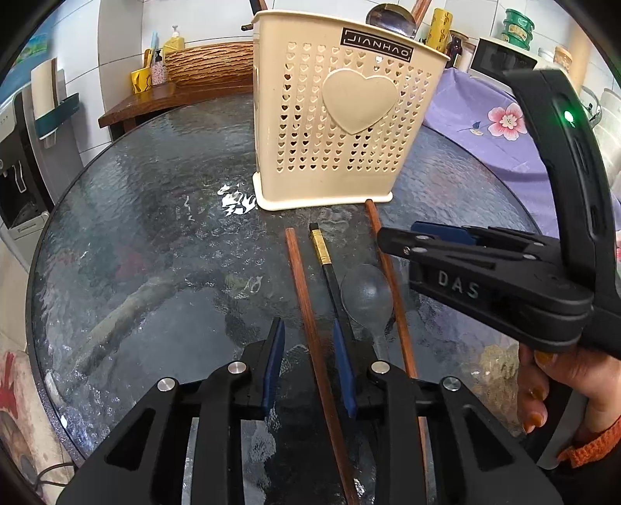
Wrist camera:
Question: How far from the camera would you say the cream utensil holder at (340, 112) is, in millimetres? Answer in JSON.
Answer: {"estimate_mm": 137}

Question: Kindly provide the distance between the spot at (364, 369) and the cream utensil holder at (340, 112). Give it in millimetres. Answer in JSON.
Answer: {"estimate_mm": 152}

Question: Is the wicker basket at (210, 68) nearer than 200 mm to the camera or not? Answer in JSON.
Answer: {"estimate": false}

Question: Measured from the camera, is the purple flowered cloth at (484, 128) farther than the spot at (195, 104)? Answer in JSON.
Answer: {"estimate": true}

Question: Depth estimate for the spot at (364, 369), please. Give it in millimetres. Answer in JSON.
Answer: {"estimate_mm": 79}

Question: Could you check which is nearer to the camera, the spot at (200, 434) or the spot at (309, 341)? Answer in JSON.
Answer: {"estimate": "spot at (200, 434)"}

